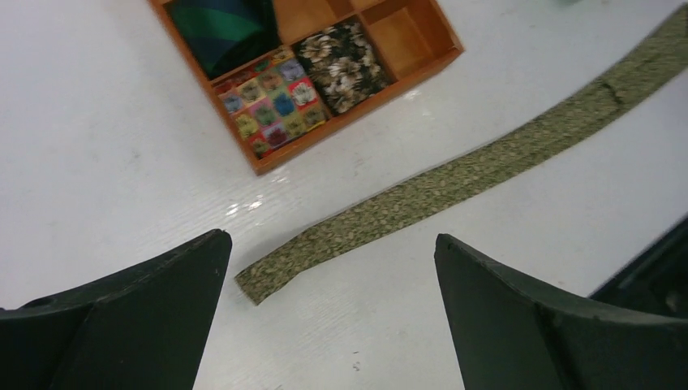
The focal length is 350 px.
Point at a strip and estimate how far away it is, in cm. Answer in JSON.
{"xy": [653, 64], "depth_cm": 49.4}
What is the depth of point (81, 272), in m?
0.33
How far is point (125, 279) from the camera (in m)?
0.09
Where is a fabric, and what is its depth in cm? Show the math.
Position in the image: (335, 53)
Opposite edges: (323, 30), (361, 101)
Span in pixels = √((361 − 323)² + (101 − 30)²) = 81 px
Real span ≈ 7.4 cm
Distance from the camera = focal length × real span ÷ span in pixels = 350 × 7.4 ÷ 81 = 32.0 cm
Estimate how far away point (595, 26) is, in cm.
48.4
